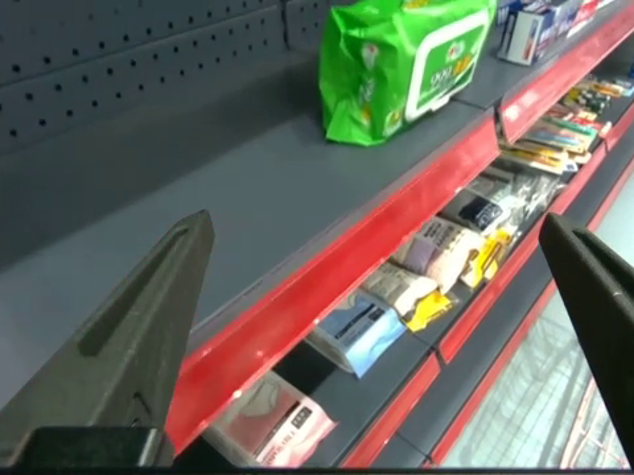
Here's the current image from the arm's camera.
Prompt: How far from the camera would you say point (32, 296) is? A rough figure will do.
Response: 28 centimeters.

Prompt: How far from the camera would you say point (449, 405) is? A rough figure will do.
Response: 102 centimeters.

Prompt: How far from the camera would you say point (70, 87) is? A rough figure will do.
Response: 44 centimeters.

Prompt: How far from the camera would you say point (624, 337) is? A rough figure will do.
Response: 9 centimeters.

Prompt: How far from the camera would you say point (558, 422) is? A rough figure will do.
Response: 110 centimeters.

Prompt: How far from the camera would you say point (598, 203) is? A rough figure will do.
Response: 148 centimeters.

